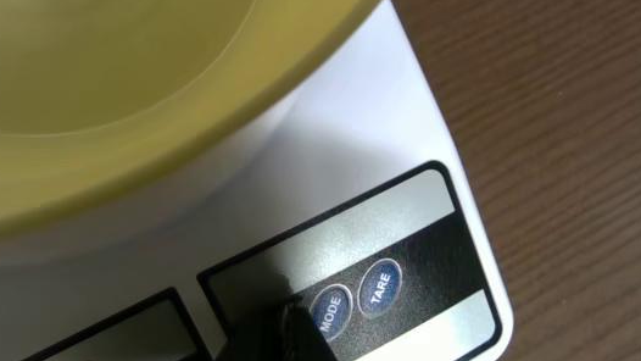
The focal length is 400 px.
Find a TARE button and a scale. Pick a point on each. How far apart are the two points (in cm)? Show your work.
TARE button: pixel (380, 282), depth ≈ 10.0 cm
Scale: pixel (343, 225), depth ≈ 9.7 cm
Difference in the image plane ≈ 1.8 cm
Depth difference = 10.0 − 9.7 = 0.3 cm
Total distance = √(difference in the image plane² + depth difference²) = √(1.8² + 0.3²) = 1.8 cm
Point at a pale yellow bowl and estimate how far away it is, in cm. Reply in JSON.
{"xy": [72, 77], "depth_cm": 7.7}
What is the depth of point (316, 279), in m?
0.097
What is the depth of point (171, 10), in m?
0.079
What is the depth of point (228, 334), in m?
0.094
